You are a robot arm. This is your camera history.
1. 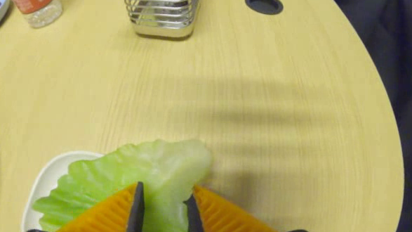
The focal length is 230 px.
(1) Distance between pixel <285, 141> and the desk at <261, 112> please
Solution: That's roughly 1.5 in.
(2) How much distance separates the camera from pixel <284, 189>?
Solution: 6.9 in from the camera.
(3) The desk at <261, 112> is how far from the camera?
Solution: Around 8.3 in.
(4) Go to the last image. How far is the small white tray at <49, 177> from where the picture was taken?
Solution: Roughly 6.1 in from the viewpoint.
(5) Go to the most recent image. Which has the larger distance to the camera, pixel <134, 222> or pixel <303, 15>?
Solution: I think pixel <303, 15>.
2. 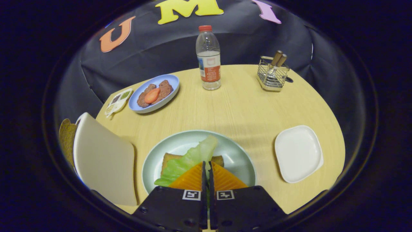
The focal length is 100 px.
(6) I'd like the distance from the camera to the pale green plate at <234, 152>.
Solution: That's 6.7 in.
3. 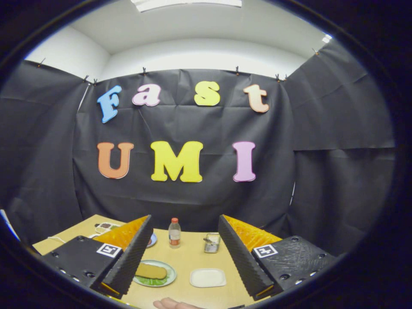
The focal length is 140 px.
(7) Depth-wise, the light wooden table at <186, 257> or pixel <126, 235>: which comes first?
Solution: Pixel <126, 235>.
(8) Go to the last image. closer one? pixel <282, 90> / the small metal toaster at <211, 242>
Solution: I'd say the small metal toaster at <211, 242>.
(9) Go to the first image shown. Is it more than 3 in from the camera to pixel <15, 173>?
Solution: Yep.
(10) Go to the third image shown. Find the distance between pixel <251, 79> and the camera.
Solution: Its depth is about 38.3 in.
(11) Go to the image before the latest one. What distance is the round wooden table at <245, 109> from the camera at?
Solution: Estimated at 10.2 in.
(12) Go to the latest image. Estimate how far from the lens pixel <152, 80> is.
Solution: It's roughly 36.9 in from the lens.
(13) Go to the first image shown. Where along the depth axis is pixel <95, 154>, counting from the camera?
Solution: I'd say 6.6 in.
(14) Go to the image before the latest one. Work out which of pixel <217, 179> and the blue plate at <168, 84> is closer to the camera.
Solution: The nearer one is pixel <217, 179>.
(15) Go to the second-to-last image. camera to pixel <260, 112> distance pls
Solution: About 9.7 in.
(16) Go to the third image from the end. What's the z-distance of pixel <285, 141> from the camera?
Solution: Around 7.8 in.
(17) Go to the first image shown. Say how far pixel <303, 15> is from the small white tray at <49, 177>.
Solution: roughly 15.5 in
